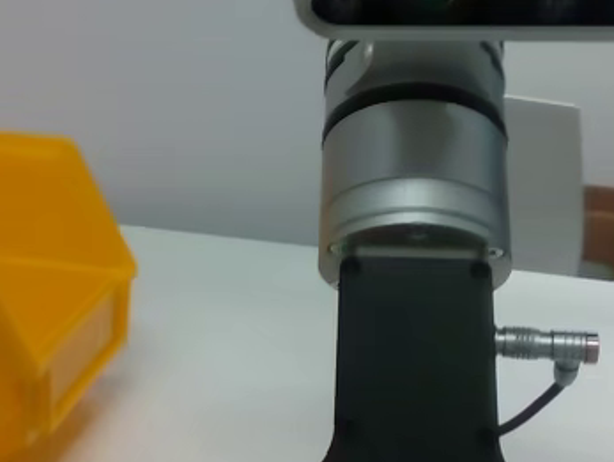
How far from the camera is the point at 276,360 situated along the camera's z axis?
1.902ft

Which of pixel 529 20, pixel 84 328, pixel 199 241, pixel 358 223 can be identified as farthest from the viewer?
pixel 199 241

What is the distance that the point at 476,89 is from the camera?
0.979 feet

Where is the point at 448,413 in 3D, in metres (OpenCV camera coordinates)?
(0.034, 0.044, 0.263)

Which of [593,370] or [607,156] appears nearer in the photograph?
[593,370]

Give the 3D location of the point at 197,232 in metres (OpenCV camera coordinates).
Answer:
(-0.092, 0.002, 0.904)

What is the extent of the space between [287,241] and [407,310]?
637 millimetres

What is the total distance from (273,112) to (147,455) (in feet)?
1.523

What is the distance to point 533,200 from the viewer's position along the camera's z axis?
5.876 feet

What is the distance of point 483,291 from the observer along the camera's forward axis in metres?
0.279

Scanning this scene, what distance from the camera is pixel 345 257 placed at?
0.286m

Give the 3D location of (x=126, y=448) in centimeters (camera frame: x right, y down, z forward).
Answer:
(-7.8, 9.5, 46.5)

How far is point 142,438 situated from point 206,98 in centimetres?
44.7

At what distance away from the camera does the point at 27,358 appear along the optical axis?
0.388 metres

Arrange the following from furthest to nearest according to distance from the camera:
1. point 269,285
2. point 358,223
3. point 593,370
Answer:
point 269,285 → point 593,370 → point 358,223

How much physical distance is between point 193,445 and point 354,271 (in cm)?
22.1

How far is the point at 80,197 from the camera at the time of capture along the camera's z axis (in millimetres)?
503

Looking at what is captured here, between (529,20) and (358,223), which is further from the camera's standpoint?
(358,223)

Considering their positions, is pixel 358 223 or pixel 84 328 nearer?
pixel 358 223

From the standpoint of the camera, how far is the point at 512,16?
240mm

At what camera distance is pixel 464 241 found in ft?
0.921

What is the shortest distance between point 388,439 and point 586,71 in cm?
247.0

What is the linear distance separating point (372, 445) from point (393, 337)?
28 millimetres
